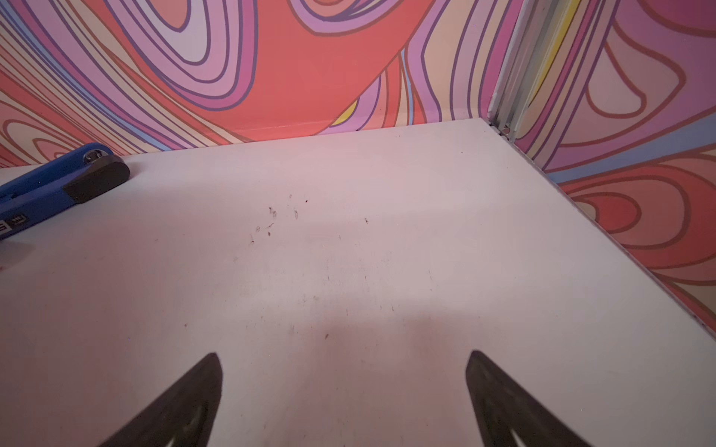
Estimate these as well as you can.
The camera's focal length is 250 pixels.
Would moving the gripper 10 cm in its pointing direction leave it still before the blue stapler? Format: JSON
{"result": true}
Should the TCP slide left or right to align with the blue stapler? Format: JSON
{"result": "left"}
